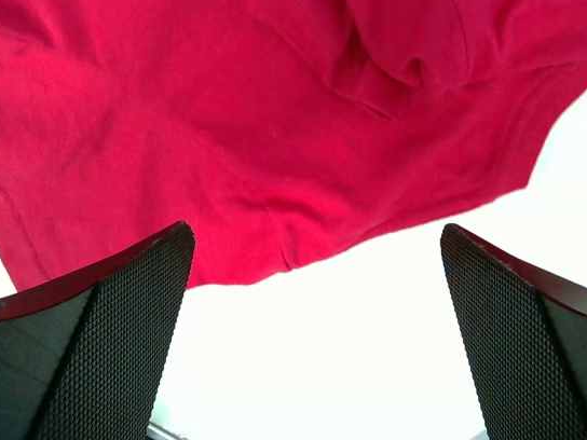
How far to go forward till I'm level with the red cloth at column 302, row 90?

Roughly 0.096 m ahead of the tips.

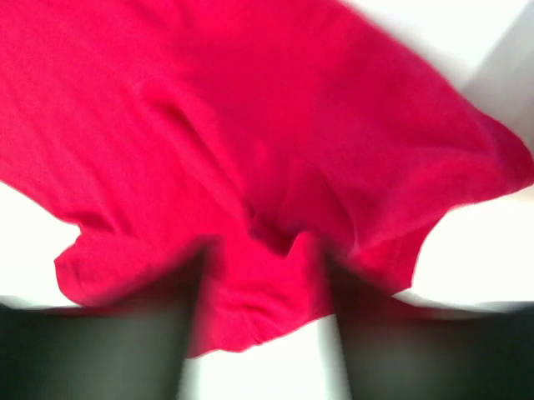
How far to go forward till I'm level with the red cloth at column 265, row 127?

Roughly 0.115 m ahead of the tips.

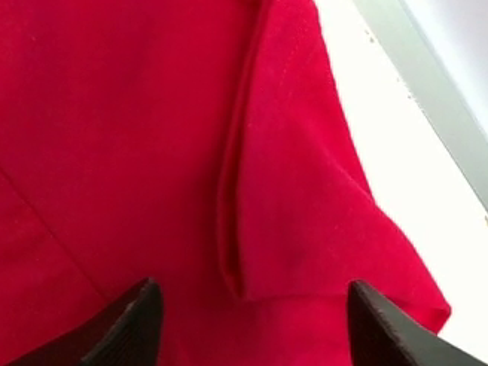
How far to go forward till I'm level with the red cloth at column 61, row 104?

Roughly 0.026 m ahead of the tips.

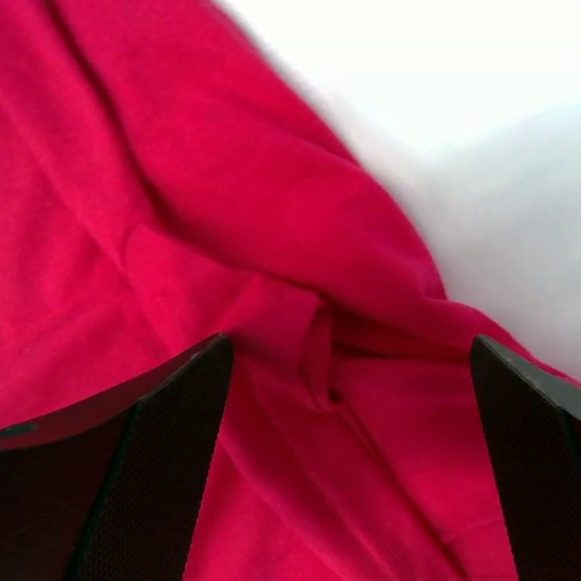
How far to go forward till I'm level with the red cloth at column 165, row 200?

Roughly 0.054 m ahead of the tips.

